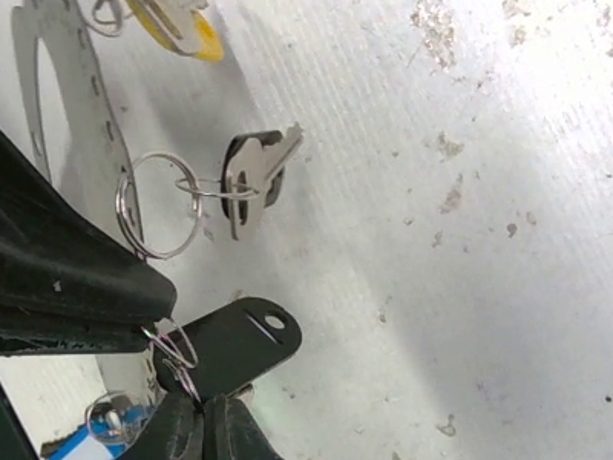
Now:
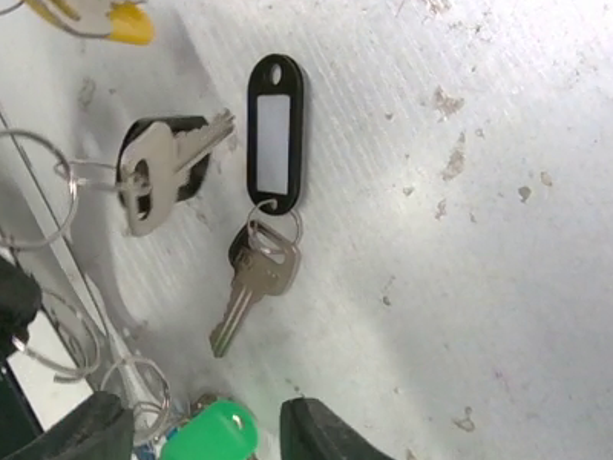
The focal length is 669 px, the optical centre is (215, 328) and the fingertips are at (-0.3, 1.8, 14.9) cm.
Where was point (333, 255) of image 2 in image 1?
[335, 275]
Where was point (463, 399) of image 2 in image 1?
[447, 407]
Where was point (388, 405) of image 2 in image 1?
[378, 412]
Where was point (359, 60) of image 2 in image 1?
[371, 102]
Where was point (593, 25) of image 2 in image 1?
[578, 91]
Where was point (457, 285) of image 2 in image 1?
[447, 306]
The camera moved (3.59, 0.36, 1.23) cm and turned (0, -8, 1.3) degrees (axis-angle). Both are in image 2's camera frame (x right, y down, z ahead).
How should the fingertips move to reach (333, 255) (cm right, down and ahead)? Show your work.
Match in image 1: (335, 275)
Lens distortion: small
Corrected for the turn = (335, 275) rotated by (0, 8, -1.3) degrees = (433, 269)
Disparity in x = 433 − 333 = 100 px
Pixels from centre = 433 − 215 = 218 px
Depth = (focal length × move right − pixels from centre × move ahead) ÷ disparity = (669 × 3.59 − 218 × 1.23) ÷ 100 = (2401.71 − 268.14) ÷ 100 = 2133.57 ÷ 100 = 21.3 cm
Right of the camera = (x − centre x) × depth ÷ focal length = (333 − 215) × 21.3 ÷ 669 = 3.8 cm
Down from the camera = (y − centre y) × depth ÷ focal length = (255 − 328) × 21.3 ÷ 669 = -2.3 cm
From the fingertips = (right, down, depth) − fingertips = (3.8, -2.3, 21.3) − (-0.3, 1.8, 14.9) = (4.1, -4.1, 6.4) cm
Between the fingers? no
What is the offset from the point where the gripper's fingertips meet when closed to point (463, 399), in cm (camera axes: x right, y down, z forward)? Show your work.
Match in image 1: (447, 407)
Lens distortion: small
Corrected for the turn = (447, 407) rotated by (0, 8, -1.3) degrees = (560, 405)
Disparity in x = 560 − 463 = 97 px
Pixels from centre = 560 − 215 = 345 px
Depth = (focal length × move right − pixels from centre × move ahead) ÷ disparity = (669 × 3.59 − 345 × 1.23) ÷ 97 = (2401.71 − 424.35) ÷ 97 = 1977.36 ÷ 97 = 20.4 cm
Right of the camera = (x − centre x) × depth ÷ focal length = (463 − 215) × 20.4 ÷ 669 = 7.6 cm
Down from the camera = (y − centre y) × depth ÷ focal length = (399 − 328) × 20.4 ÷ 669 = 2.2 cm
From the fingertips = (right, down, depth) − fingertips = (7.6, 2.2, 20.4) − (-0.3, 1.8, 14.9) = (7.9, 0.4, 5.5) cm
Between the fingers? no
